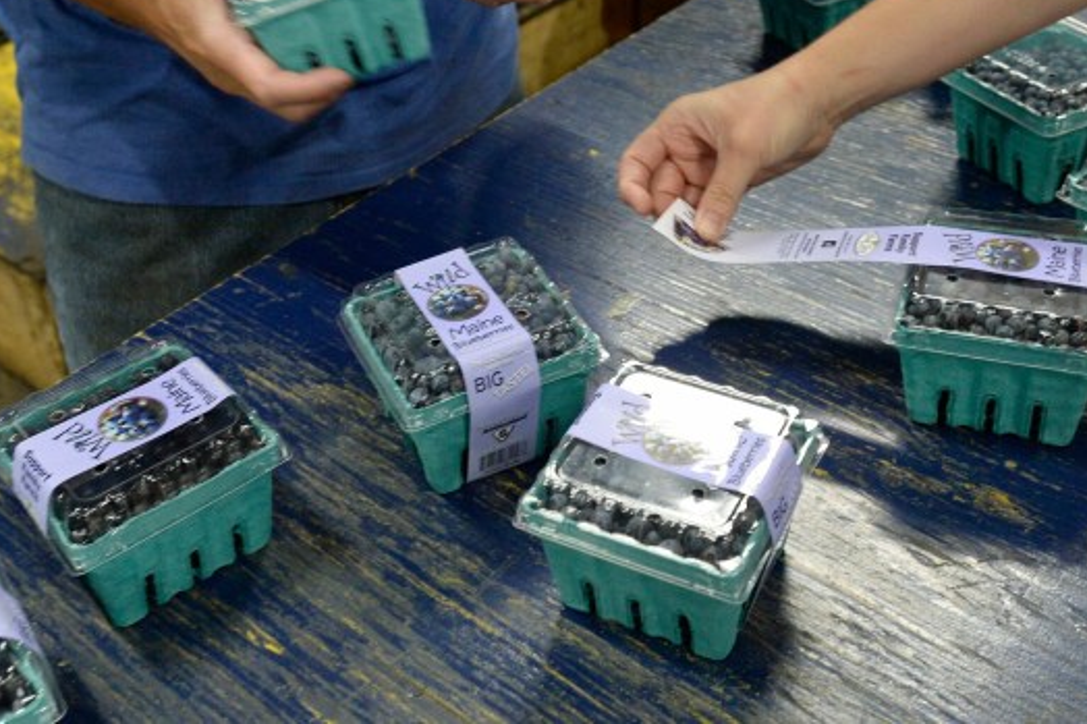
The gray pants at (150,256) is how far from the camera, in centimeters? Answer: 119.3
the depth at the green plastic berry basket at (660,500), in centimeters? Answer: 83.3
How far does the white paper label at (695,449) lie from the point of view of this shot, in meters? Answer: 0.850
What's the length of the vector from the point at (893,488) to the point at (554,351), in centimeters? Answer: 17.8
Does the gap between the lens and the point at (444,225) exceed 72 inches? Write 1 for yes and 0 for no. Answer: 0
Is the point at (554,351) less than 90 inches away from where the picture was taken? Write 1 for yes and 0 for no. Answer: 1
